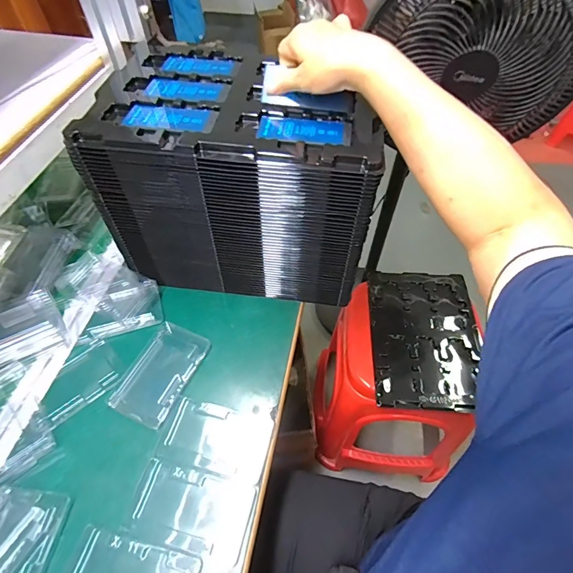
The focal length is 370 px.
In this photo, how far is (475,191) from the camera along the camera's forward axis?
1.086 feet

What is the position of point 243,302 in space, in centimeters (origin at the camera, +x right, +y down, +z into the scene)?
(-6.5, 2.4, 56.8)

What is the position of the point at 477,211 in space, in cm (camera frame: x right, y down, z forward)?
(17.1, -6.7, 33.5)

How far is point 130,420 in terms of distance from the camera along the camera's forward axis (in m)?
0.457

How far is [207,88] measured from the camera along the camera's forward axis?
1.481ft

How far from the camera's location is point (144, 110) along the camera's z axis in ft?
1.392

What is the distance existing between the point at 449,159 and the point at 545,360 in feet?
0.628

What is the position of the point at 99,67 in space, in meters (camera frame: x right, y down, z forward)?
(-0.276, -0.323, 0.553)

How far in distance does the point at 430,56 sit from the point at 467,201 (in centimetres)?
34.6

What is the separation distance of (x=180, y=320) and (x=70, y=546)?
278 millimetres

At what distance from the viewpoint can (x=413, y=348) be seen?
794 mm

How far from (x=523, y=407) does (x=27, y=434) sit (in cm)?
50.7

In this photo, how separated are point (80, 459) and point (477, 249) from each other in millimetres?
489

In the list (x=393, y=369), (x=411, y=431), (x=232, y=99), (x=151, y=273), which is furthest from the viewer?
(x=411, y=431)

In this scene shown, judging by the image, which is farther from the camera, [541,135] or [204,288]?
[541,135]

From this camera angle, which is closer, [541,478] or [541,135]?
[541,478]

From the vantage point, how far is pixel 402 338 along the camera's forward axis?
0.810 m

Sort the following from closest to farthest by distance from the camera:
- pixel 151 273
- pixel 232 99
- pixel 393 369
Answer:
pixel 232 99
pixel 151 273
pixel 393 369

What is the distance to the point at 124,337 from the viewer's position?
0.529 m

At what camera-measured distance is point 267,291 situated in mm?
564

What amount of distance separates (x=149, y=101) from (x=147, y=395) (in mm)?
355

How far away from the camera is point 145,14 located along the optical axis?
502 millimetres

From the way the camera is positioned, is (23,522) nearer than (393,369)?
Yes
